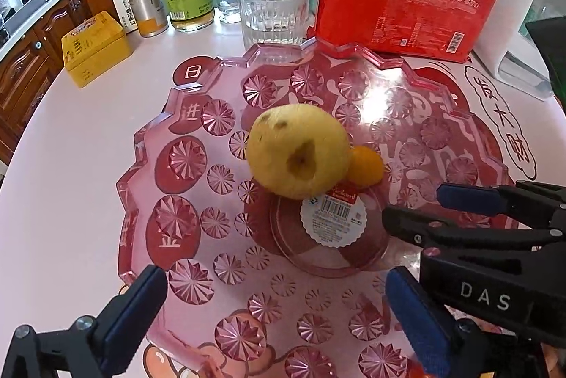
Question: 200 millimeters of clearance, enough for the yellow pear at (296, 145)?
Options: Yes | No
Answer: Yes

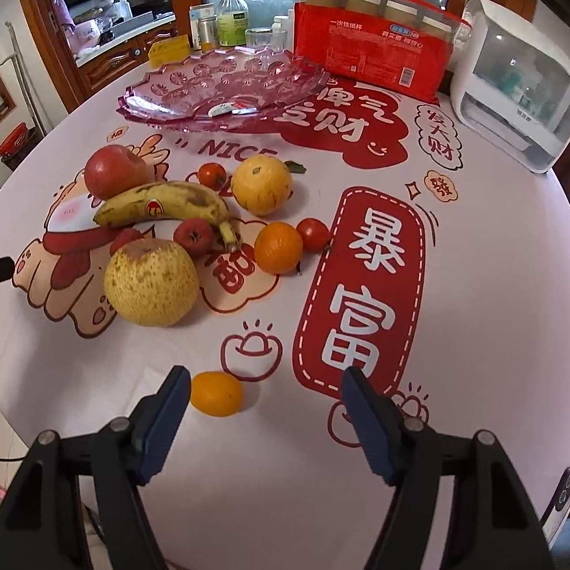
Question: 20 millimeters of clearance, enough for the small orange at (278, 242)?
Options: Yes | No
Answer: No

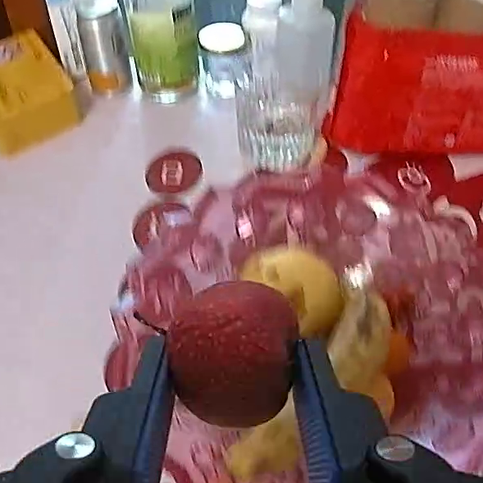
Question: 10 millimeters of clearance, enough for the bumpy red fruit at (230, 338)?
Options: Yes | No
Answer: No

